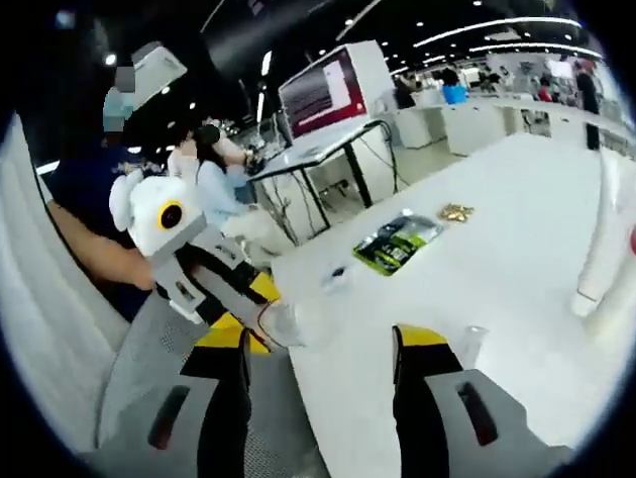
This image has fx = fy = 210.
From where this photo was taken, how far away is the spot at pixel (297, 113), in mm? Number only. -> 654
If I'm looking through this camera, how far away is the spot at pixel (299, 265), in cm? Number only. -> 43.1
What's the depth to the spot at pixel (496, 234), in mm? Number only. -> 257
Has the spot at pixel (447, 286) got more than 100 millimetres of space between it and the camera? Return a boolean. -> true
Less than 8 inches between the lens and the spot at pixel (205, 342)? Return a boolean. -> true
